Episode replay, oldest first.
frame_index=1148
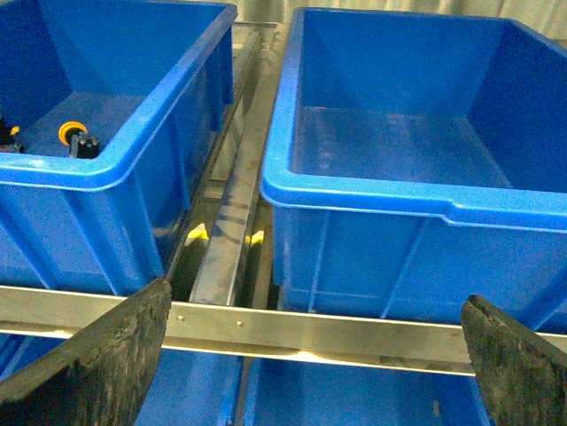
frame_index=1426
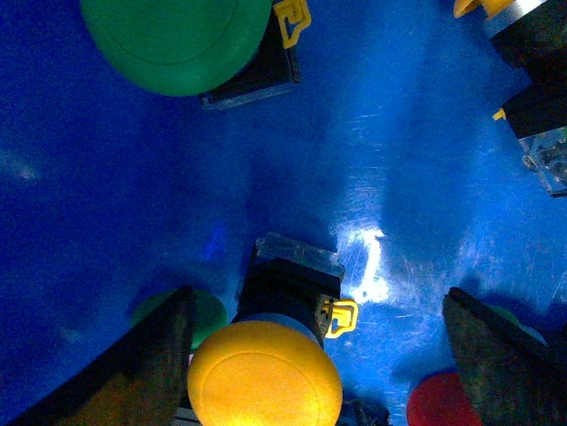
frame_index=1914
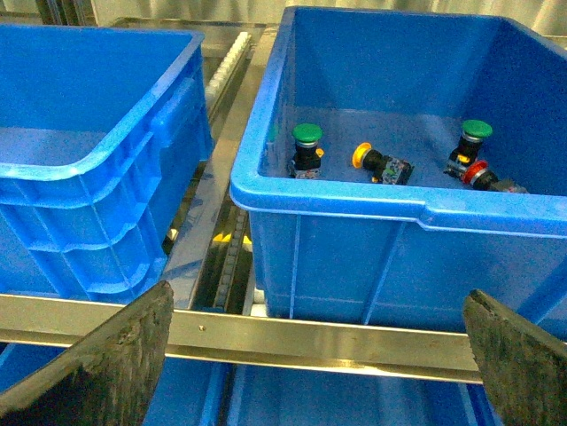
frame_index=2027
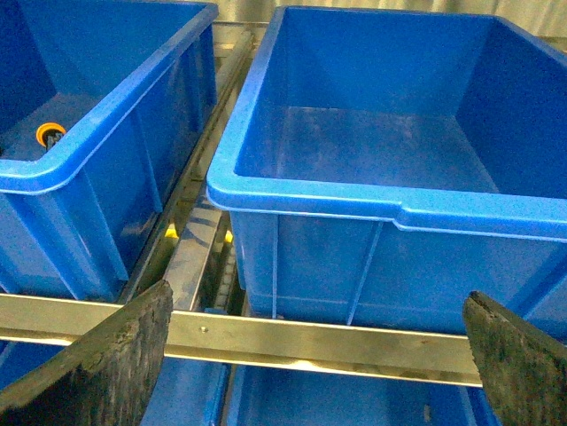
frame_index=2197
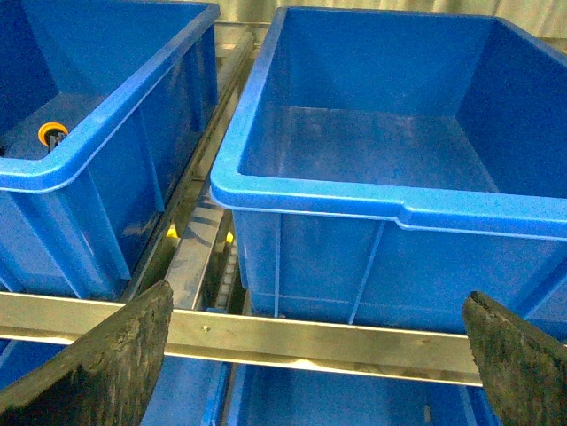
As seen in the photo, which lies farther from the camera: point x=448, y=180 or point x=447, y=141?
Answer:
Point x=447, y=141
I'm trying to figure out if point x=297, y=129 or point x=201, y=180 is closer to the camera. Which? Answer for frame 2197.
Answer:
Point x=201, y=180
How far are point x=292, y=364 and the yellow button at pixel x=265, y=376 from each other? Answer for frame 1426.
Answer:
7 mm
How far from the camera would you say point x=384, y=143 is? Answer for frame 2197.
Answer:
588 mm
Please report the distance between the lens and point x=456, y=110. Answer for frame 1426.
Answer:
132 mm
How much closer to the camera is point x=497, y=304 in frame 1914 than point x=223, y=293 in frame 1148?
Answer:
244 mm
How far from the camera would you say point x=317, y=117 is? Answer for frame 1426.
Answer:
138 mm
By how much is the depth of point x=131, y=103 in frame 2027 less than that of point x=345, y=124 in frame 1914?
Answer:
328 mm
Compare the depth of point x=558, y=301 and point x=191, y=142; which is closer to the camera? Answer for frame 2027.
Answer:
Point x=558, y=301
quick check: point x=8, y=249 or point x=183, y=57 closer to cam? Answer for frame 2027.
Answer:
Point x=8, y=249
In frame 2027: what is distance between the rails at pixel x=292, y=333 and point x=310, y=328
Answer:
17 mm
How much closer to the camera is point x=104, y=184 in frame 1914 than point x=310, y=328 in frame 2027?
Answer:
40 mm
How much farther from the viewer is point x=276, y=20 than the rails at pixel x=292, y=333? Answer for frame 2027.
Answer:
222 mm
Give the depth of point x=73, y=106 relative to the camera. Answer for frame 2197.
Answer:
637 mm
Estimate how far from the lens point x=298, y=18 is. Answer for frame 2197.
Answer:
581 mm
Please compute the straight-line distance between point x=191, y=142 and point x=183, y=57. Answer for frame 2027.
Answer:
122 mm
